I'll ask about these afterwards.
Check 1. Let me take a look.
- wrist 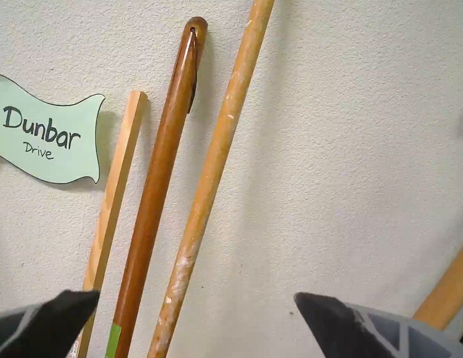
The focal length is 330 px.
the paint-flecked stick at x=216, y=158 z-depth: 379 millimeters
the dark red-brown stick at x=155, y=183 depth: 409 millimeters
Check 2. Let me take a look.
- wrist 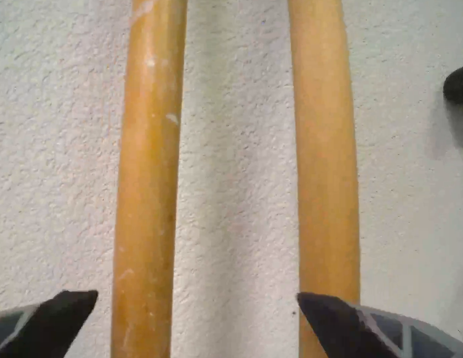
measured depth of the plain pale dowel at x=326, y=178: 159 millimeters
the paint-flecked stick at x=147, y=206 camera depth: 108 millimeters
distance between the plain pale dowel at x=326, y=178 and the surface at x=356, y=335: 88 millimeters
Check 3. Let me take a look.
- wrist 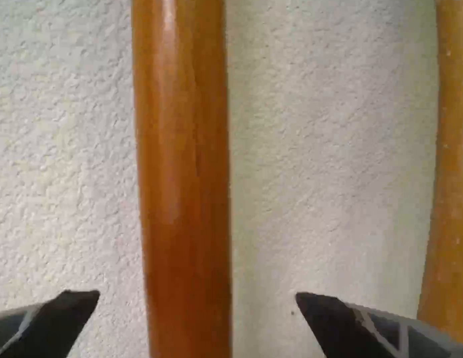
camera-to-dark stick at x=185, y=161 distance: 87 millimeters
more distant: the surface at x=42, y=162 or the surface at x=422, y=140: the surface at x=422, y=140
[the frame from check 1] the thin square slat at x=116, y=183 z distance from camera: 431 millimeters
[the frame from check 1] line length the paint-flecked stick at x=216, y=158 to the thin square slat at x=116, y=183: 152 millimeters
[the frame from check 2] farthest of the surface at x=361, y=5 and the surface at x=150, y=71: the surface at x=361, y=5
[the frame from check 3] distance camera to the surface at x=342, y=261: 228 millimeters
